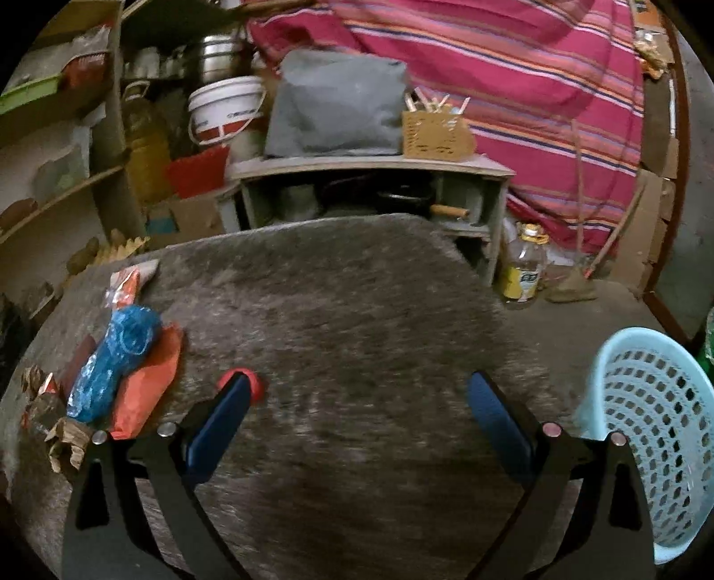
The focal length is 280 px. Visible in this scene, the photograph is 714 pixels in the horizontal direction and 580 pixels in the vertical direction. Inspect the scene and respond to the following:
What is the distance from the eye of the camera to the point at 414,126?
0.602 meters

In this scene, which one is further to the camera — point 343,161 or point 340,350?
point 343,161

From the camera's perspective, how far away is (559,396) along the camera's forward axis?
0.144 m

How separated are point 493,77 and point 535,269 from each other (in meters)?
0.766

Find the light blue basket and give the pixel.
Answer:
(661, 428)

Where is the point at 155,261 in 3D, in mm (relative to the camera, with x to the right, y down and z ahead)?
(-311, -48, 335)

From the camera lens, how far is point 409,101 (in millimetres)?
617

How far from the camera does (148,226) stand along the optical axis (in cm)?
67.8

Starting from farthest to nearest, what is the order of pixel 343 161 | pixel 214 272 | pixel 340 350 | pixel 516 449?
pixel 343 161
pixel 214 272
pixel 340 350
pixel 516 449

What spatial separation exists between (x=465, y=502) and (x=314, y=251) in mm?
308

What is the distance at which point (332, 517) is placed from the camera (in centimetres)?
10.7

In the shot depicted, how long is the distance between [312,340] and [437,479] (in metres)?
0.142

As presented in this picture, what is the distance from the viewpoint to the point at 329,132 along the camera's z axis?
69.6 centimetres

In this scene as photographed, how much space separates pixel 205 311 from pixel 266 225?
2.061 feet

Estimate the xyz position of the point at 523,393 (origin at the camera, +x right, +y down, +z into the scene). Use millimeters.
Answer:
(112, 69, 154)

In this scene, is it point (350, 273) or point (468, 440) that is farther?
point (350, 273)

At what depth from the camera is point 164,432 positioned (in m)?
0.061

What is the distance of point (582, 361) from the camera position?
723 millimetres
